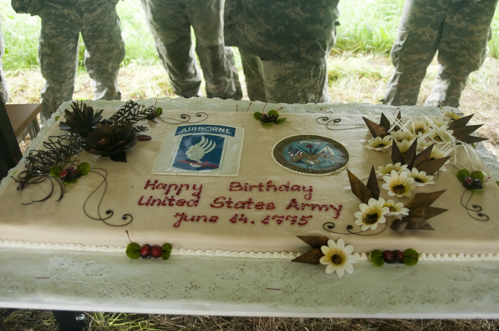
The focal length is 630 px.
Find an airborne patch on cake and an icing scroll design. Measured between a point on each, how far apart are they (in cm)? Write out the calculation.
Airborne patch on cake: at (201, 151), depth ~ 120.7 cm
Icing scroll design: at (350, 231), depth ~ 104.5 cm
Difference across the image ~ 29.1 cm
Depth difference = 120.7 - 104.5 = 16.2 cm
Total distance = sqrt(difference across the image**2 + depth difference**2) = sqrt(29.1**2 + 16.2**2) = 33.3 cm
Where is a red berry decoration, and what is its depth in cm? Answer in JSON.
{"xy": [394, 257], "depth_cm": 103.5}
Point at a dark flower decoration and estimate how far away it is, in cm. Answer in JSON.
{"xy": [111, 140], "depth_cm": 118.2}
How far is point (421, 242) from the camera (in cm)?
103.9
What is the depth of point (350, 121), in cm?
130.7
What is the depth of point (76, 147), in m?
1.210
